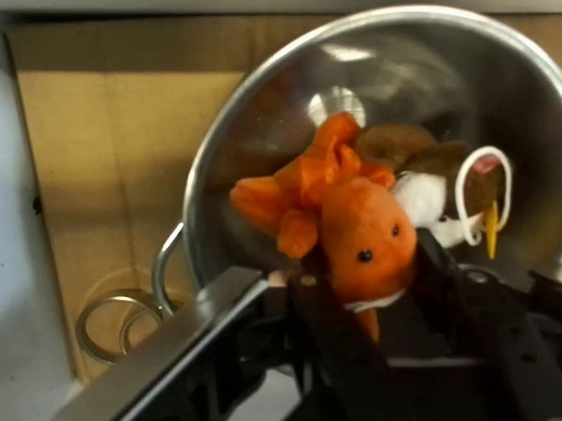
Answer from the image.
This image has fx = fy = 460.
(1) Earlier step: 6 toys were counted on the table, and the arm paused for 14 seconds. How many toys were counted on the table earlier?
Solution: 6 toys
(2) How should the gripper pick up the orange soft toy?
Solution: Close gently around its body and lift it slowly clear of the rim.
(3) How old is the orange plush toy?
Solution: Can't tell from the photo.
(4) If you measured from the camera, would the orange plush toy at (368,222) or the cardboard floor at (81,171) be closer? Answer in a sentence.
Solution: That's the orange plush toy.
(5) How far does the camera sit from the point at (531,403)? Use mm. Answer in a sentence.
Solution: It's 73 mm away.
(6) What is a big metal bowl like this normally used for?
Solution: Holding or mixing food.
